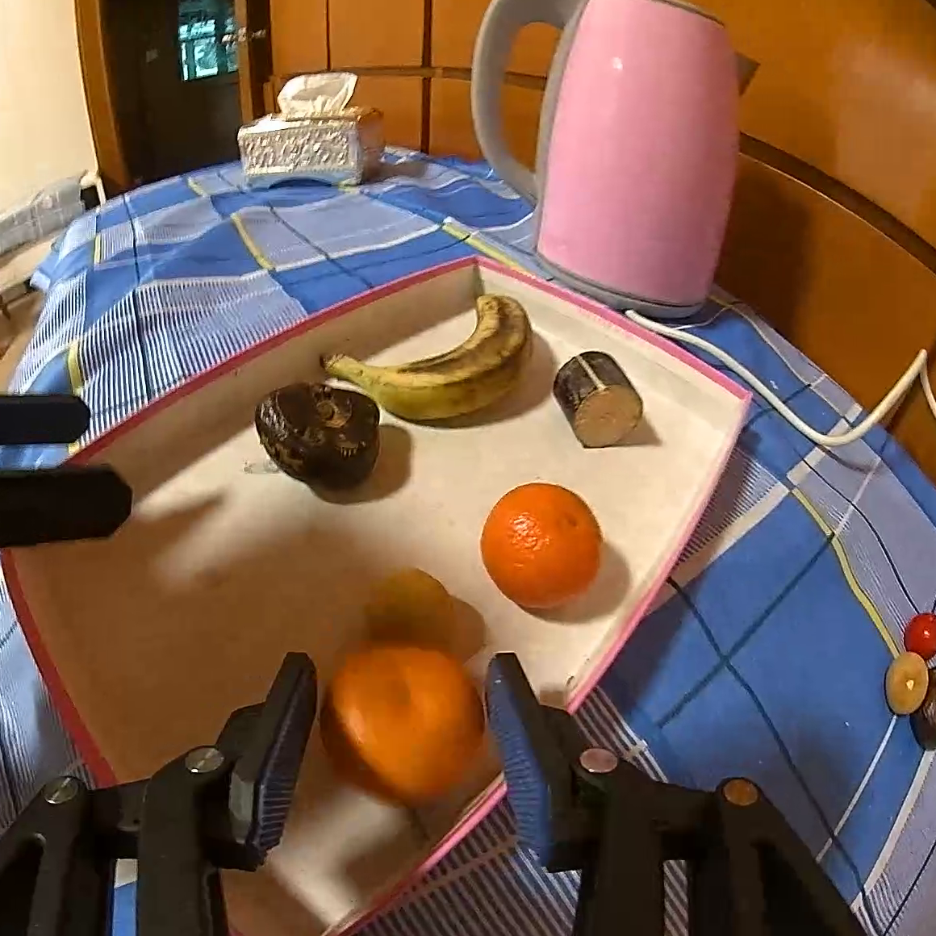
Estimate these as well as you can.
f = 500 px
Is the spotted banana at pixel <452, 365> farther from the camera than the dark brown fruit at pixel <319, 434>, or is it the other way around? Answer: The spotted banana
Could you tell me whether the dark brown fruit at pixel <319, 434> would fit into a gap 100 mm wide? Answer yes or no. Answer: Yes
Which is further into the scene, the small yellow-green fruit at pixel <411, 603> or the pink kettle at pixel <637, 148>? Answer: The pink kettle
Between the pink kettle at pixel <637, 148> and the tissue box at pixel <311, 144>, what's the distance? Answer: 437 mm
Need depth of the tissue box at pixel <311, 144> from the camera. Answer: 467 mm
